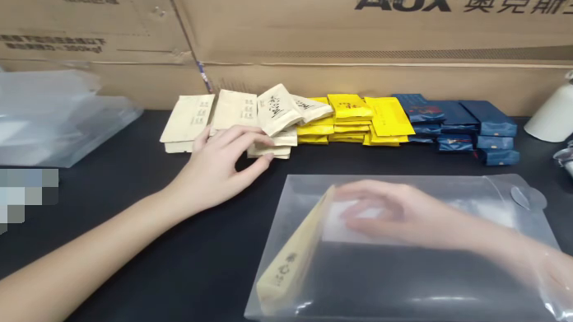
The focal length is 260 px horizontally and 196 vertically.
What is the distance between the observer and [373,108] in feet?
1.201

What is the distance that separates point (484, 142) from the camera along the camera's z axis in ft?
1.114

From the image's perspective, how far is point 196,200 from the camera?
0.295m

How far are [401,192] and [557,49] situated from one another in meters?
0.414

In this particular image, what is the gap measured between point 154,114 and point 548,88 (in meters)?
0.705

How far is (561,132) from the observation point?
34.8 centimetres

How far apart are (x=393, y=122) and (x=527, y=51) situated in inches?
10.68

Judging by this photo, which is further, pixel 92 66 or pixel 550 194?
pixel 92 66

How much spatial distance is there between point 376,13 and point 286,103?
0.663ft

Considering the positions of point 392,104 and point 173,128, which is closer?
point 392,104

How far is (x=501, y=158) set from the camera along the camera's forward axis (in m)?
0.335

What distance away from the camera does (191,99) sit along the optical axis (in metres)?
0.451

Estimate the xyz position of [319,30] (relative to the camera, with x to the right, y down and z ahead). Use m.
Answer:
(0.043, -0.239, 0.322)

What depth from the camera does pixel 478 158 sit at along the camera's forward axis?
0.356m

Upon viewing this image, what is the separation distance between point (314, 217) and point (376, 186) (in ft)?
0.239

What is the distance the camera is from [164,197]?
30.0cm

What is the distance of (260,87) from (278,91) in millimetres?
63

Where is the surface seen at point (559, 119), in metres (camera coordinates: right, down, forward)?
(0.447, -0.080, 0.333)

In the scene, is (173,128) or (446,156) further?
(173,128)

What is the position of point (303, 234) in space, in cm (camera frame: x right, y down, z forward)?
(1.9, 8.4, 25.8)

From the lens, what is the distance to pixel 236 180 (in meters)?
0.309
